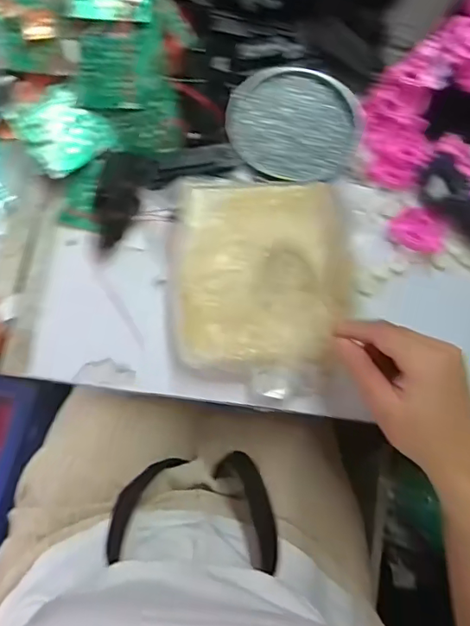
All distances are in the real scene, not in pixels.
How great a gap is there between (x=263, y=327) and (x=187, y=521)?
6.98 inches

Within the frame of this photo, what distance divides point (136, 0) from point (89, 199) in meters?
0.202

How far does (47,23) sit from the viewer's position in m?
0.440

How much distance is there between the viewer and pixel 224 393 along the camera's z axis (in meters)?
0.474

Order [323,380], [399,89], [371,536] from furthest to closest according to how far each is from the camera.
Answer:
[371,536] → [399,89] → [323,380]

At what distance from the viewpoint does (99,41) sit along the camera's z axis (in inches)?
18.05

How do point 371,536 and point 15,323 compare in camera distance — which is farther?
point 371,536

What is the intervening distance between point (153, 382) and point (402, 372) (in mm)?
219

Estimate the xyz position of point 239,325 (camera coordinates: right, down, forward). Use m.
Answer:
(0.003, 0.010, 0.451)

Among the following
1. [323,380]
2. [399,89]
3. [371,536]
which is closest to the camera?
[323,380]

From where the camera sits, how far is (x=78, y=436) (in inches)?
20.48

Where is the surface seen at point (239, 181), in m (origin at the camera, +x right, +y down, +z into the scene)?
(0.004, -0.134, 0.499)

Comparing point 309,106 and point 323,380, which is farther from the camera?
point 309,106

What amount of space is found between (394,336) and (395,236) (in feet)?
0.566

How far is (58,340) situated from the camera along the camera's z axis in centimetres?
47.4

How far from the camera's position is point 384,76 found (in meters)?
0.507

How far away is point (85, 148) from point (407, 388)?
37.0 cm

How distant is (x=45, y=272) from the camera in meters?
0.489

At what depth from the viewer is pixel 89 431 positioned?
52.3cm

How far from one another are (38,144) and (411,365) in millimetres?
395

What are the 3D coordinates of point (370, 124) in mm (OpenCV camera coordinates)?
(146, -205, 533)

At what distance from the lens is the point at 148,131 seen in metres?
0.488
